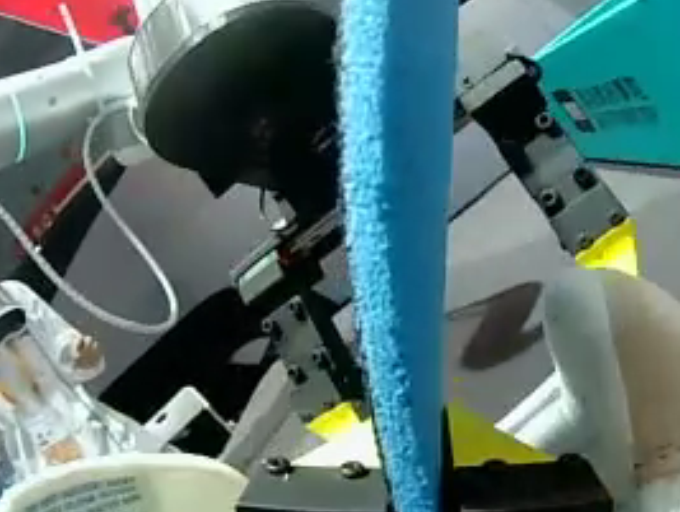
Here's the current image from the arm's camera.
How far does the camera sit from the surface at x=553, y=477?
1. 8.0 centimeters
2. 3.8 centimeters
1.
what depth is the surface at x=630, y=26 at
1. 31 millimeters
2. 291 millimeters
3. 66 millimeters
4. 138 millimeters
2.
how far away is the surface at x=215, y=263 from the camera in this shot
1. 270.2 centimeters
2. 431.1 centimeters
1.
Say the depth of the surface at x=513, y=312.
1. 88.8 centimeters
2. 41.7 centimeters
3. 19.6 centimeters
2.
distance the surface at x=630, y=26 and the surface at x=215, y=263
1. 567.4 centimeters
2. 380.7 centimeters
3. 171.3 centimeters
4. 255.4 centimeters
4.
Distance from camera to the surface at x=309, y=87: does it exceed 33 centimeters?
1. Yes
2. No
2.
